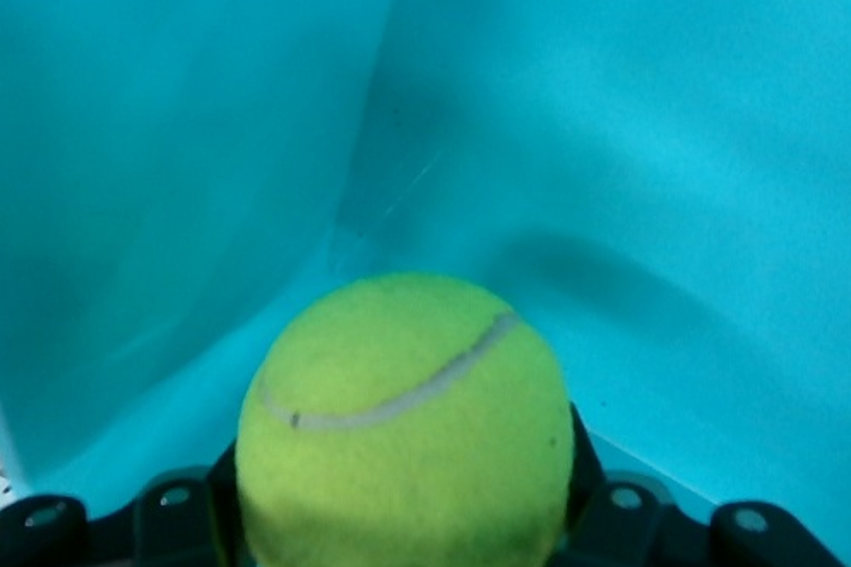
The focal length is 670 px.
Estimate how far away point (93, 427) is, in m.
0.135
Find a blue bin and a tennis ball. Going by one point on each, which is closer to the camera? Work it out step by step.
Blue bin: pixel (637, 55), depth ≈ 13.7 cm
Tennis ball: pixel (404, 446), depth ≈ 10.6 cm
Comparison: 10.6 < 13.7
Closer: tennis ball
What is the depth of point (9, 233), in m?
0.087
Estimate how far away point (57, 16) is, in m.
0.078
